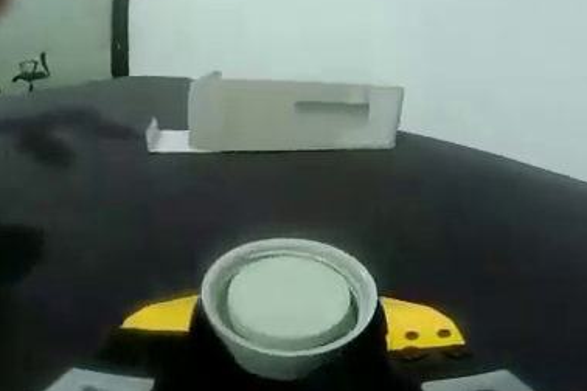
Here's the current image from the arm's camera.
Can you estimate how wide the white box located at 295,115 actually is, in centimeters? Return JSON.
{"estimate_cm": 6}
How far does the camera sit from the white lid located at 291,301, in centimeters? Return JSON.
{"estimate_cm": 10}
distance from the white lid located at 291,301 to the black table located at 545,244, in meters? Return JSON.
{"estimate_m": 0.18}
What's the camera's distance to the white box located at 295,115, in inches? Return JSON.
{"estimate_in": 12}
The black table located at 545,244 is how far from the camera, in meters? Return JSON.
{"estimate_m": 0.17}
